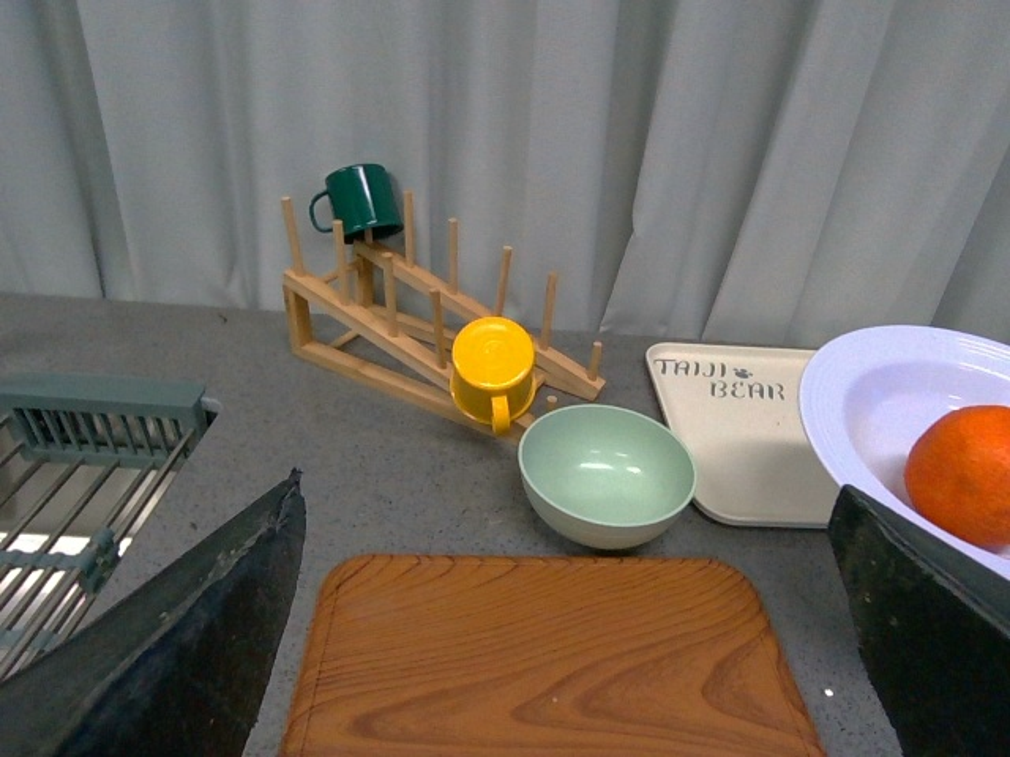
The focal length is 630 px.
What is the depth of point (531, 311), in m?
0.750
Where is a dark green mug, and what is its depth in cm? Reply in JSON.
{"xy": [365, 196], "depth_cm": 65.8}
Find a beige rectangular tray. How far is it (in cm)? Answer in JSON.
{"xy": [742, 434], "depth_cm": 61.7}
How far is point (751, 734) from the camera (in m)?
0.361
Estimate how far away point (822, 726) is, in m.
0.372
